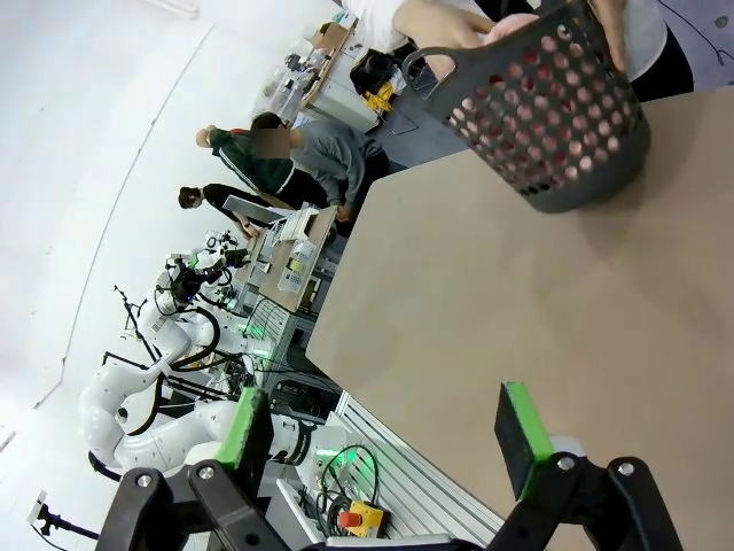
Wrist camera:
So how far away from us is pixel 640,344 in this picture? 0.38 m from the camera.
Pixel 63,441 is how far from the camera? Estimated at 3.48 m.
what is distance between pixel 640,344 and pixel 63,441 Looks like 5.09 m.
I want to know how far pixel 288,98 is from the camera. It's 3.93 m away.
whats closer to the camera pixel 327,335 or pixel 85,53 Pixel 327,335.
i need the depth for pixel 305,64 3.96 m or so.
What distance is there between pixel 305,64 and pixel 288,98? approx 0.45 m
If I drew a straight line from pixel 85,53 to pixel 327,335, how long would it be? That's roughly 4.16 m.
